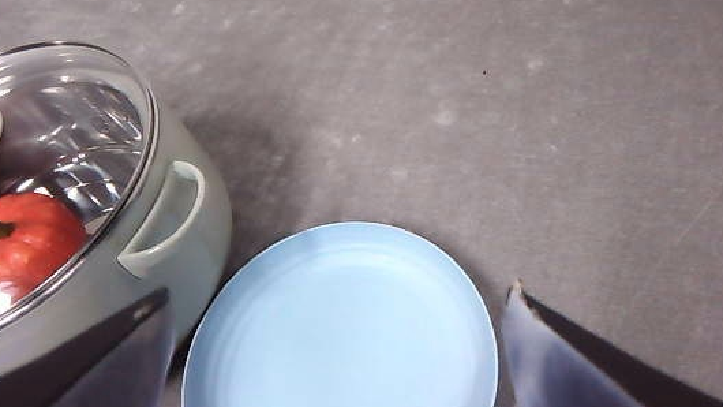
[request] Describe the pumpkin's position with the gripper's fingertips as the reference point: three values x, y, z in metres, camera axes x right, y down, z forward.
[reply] (-0.203, 0.013, 0.261)
